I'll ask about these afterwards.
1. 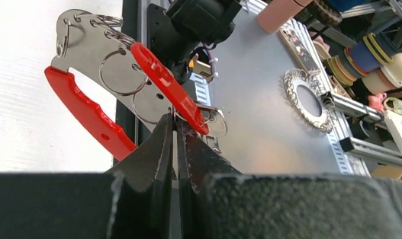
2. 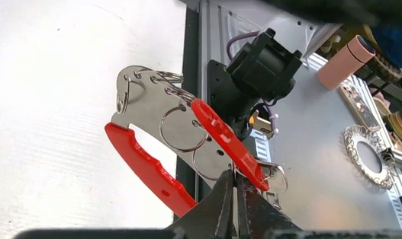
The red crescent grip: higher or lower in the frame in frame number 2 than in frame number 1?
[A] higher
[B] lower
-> [B]
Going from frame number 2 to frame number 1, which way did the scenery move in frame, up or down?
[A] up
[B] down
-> [A]
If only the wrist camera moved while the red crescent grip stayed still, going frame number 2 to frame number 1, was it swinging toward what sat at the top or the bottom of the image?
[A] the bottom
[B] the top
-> [A]
